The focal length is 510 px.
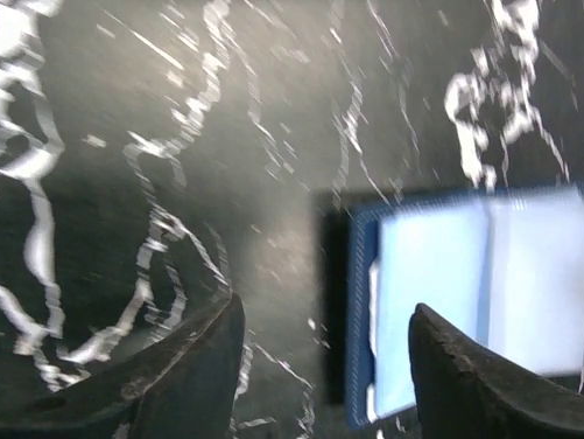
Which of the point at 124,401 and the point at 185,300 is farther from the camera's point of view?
the point at 185,300

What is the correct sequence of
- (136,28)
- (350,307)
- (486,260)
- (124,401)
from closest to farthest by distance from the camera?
(124,401)
(136,28)
(350,307)
(486,260)

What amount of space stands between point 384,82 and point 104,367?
17.0cm

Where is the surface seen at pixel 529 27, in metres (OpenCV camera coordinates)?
(0.119, -0.095, 0.247)

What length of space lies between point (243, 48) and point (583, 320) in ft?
0.716

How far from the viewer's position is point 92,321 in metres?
0.204

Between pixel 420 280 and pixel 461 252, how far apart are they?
0.090 feet

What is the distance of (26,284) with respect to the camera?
7.69 inches

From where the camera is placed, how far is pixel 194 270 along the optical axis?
0.214 metres

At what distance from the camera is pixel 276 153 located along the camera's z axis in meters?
0.217

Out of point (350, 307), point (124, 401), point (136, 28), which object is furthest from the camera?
point (350, 307)

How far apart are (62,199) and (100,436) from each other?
152 mm

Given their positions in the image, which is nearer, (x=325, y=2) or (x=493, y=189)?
(x=325, y=2)

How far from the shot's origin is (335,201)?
0.228m

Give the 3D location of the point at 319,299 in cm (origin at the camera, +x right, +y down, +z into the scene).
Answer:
(1.3, 3.7, 23.3)

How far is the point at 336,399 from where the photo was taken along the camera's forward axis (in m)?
0.243

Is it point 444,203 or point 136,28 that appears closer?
point 136,28

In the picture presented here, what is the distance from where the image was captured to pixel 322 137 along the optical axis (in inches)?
8.75

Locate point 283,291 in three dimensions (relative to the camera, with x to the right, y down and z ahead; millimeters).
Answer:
(-3, 32, 227)

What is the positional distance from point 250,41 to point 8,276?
0.128 meters

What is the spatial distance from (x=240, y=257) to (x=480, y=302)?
123mm

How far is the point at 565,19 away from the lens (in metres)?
0.252

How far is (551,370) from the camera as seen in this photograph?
0.260 m
